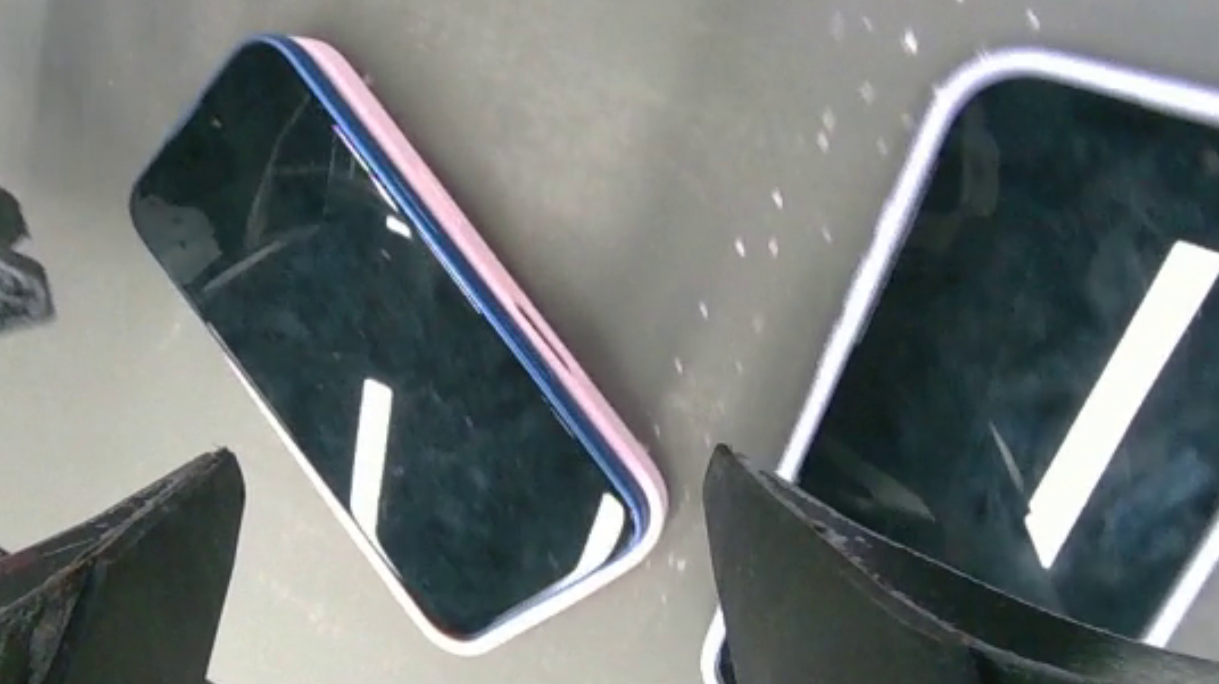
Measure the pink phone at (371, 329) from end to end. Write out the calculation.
Actual size ≈ 14.6 cm
Endpoints: (199, 103), (577, 598)
Size in pixels = √((577 - 199)² + (598 - 103)²) = 623 px
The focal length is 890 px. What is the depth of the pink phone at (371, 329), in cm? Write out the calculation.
Distance from the camera = focal length × actual size / size in pixels = 890 × 14.6 / 623 = 20.9 cm
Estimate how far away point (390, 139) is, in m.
0.21
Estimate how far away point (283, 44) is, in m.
0.20
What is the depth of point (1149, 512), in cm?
16.2
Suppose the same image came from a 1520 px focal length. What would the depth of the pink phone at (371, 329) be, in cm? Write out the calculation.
Distance from the camera = focal length × actual size / size in pixels = 1520 × 14.6 / 623 = 35.6 cm
